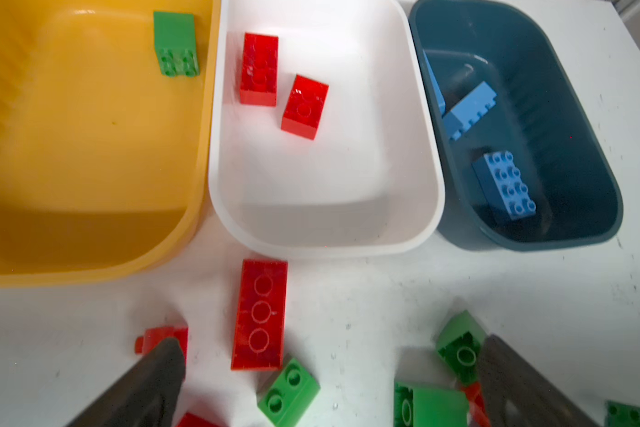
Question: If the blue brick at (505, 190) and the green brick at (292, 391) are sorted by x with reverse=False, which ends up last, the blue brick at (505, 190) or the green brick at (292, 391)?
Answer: the blue brick

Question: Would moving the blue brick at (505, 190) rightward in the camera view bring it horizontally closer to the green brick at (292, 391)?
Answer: no

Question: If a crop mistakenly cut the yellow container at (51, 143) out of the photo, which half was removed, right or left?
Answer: left

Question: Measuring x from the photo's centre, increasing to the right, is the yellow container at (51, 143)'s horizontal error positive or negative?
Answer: negative

